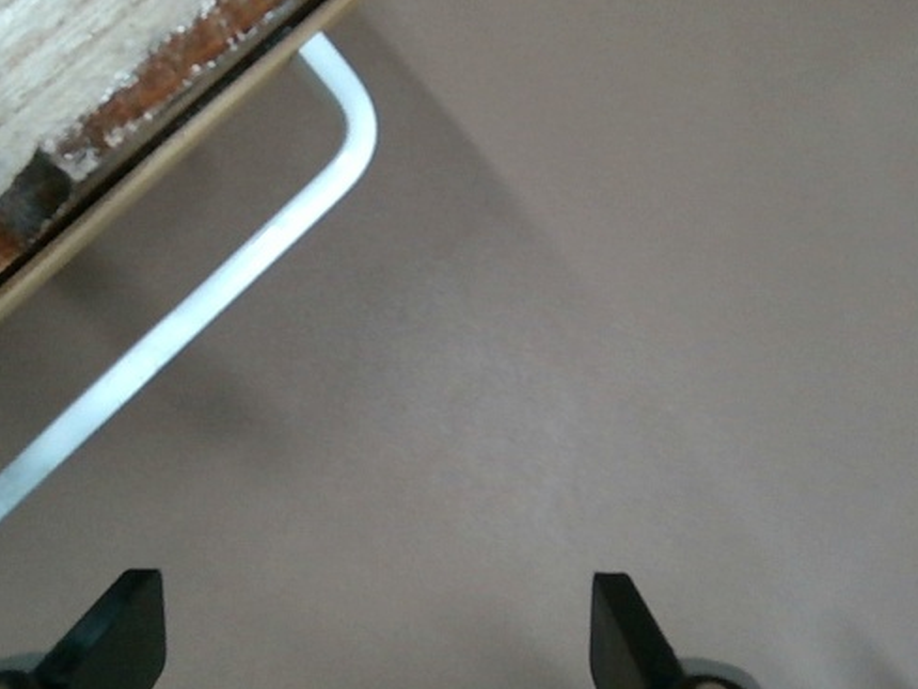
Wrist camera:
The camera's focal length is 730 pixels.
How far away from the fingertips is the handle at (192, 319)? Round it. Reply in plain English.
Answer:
Roughly 8 cm.
